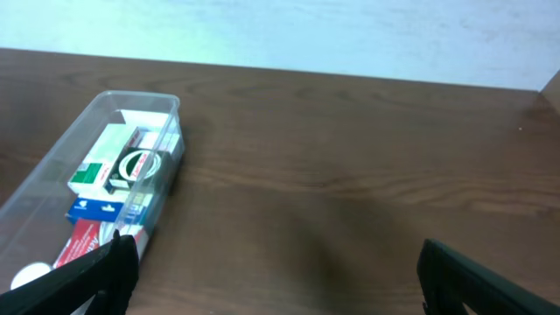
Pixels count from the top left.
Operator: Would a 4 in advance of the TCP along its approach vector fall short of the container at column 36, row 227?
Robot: yes
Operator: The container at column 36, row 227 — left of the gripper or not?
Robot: yes
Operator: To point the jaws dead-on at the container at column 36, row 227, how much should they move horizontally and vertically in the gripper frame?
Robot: left 11.9 in and down 6.1 in
